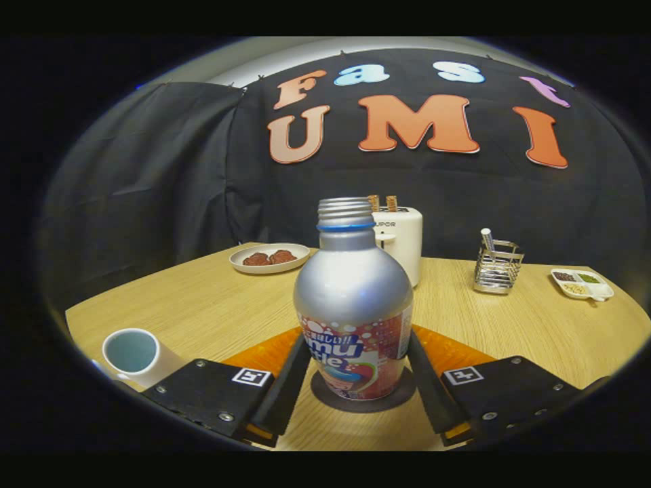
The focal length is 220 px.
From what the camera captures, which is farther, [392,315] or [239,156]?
[239,156]

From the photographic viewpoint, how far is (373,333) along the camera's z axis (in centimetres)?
9.6

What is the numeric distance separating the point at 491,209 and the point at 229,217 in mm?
998

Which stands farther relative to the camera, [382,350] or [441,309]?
[441,309]

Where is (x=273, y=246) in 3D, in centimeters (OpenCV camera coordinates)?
(-16.3, 0.7, 68.3)

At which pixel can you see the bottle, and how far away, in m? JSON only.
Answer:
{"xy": [353, 304], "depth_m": 0.094}

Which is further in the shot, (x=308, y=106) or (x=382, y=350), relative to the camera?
(x=308, y=106)

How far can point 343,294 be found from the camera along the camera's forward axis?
3.79 inches

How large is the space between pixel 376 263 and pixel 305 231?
81.4 centimetres

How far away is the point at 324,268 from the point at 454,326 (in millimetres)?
260

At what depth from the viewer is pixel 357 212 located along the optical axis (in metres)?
0.10

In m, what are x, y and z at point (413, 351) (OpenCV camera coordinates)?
(0.050, 0.073, 0.109)

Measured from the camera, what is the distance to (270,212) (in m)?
0.95

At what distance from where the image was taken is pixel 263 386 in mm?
68

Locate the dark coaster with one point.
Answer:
(326, 401)

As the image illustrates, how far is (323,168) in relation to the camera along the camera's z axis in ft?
2.56

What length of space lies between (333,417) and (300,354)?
0.10m

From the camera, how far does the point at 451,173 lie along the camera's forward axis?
0.58 m

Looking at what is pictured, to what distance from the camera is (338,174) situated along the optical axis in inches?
29.84
